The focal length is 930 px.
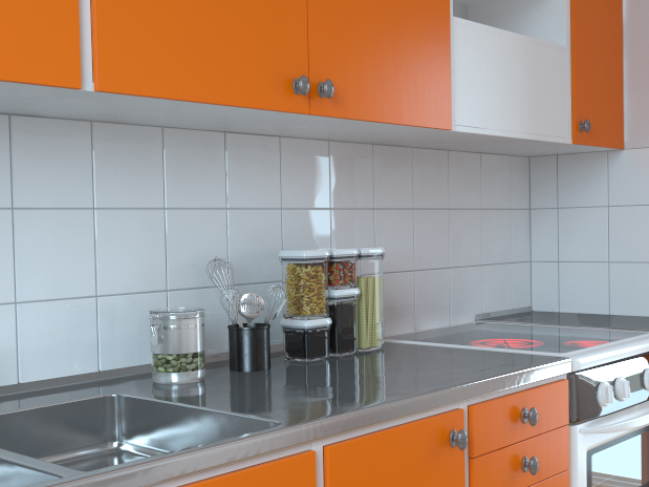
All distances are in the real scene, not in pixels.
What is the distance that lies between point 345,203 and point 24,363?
1034 mm

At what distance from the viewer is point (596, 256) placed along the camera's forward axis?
10.3 feet

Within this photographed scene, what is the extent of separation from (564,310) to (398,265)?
794mm

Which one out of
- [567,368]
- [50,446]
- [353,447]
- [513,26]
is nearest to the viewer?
[353,447]

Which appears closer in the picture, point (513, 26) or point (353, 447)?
point (353, 447)

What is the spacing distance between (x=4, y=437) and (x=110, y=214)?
557 mm

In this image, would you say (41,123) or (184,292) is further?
(184,292)

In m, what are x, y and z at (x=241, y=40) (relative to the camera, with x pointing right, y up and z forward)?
(-0.16, 0.39, 1.81)

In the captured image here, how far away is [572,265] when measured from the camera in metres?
3.20

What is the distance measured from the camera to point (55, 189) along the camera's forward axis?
191 cm

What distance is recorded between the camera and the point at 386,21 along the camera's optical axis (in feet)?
7.01

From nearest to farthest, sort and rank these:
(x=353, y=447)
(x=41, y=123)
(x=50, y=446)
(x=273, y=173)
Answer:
(x=353, y=447) → (x=50, y=446) → (x=41, y=123) → (x=273, y=173)

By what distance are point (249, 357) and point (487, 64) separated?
40.7 inches

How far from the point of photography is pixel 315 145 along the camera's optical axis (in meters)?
2.48

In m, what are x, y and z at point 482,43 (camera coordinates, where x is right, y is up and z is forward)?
(0.42, 0.53, 2.46)

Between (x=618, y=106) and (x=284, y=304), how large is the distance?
4.78 ft

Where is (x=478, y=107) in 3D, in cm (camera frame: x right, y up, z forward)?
(40, 36, 244)

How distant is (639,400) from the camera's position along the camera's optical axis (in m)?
2.37

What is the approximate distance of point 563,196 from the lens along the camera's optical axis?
3215 mm

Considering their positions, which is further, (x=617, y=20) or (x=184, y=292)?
(x=617, y=20)

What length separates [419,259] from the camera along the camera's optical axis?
2.83 meters

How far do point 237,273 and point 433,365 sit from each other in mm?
541

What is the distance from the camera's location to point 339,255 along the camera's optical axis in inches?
87.9
